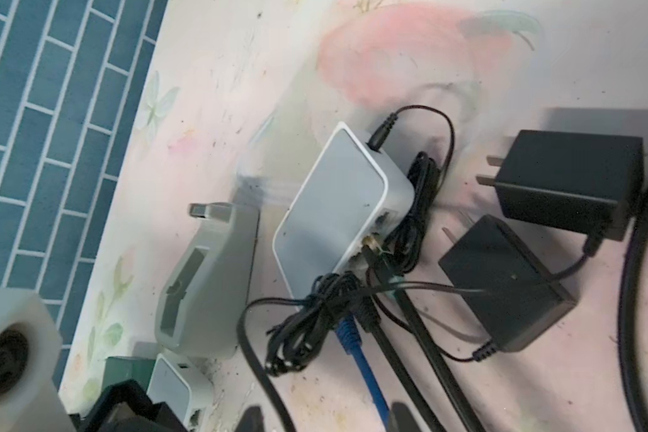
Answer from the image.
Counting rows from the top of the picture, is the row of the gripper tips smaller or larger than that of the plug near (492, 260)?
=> The row number is larger for the gripper tips.
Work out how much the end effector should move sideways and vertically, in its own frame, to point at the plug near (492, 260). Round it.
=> It's 8 centimeters right and 3 centimeters down in the gripper's frame.
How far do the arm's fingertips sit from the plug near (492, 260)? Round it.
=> Distance from the fingertips to the plug near (492, 260): 13 centimeters.
